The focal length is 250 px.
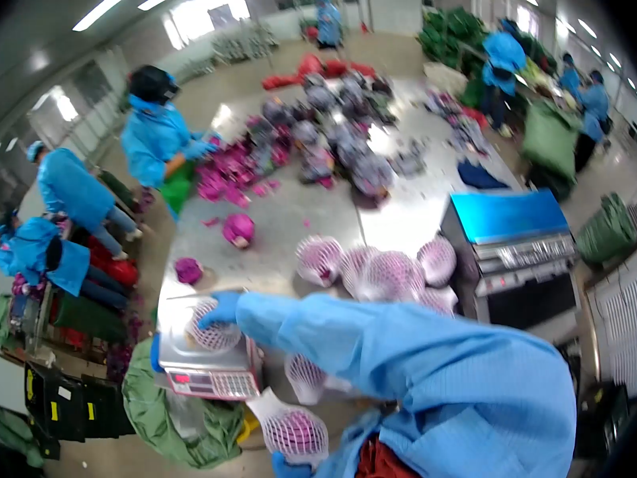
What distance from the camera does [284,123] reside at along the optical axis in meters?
1.117

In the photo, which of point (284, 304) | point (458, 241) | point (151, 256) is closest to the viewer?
point (284, 304)

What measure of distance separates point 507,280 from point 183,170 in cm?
136.8

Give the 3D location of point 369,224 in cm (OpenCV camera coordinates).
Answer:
(18.3, -5.2, 85.7)

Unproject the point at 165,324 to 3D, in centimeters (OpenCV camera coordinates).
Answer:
(-46.1, 26.2, 60.4)

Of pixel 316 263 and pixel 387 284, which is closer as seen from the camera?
pixel 387 284

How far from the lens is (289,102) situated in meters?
1.116

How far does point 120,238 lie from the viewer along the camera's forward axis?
1812 millimetres

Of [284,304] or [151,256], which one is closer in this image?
[284,304]

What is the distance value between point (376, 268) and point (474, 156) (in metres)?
0.796

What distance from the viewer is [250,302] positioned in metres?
0.409

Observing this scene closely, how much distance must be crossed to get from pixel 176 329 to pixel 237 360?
21.7 centimetres

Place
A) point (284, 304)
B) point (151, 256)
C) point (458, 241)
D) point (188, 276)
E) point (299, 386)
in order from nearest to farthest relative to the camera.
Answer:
point (284, 304) < point (299, 386) < point (458, 241) < point (188, 276) < point (151, 256)

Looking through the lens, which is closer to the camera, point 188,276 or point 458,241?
point 458,241

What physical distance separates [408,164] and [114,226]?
8.223ft

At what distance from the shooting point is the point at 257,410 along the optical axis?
1.156ft

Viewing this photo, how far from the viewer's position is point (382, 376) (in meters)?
0.310

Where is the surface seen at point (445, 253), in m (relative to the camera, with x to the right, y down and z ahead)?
(0.344, 0.038, 0.596)

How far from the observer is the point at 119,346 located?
53.53 inches

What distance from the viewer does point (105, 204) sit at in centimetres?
173.5

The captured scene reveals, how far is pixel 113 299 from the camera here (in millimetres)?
1596

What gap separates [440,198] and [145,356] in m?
1.305

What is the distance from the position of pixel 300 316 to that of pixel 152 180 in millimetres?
947
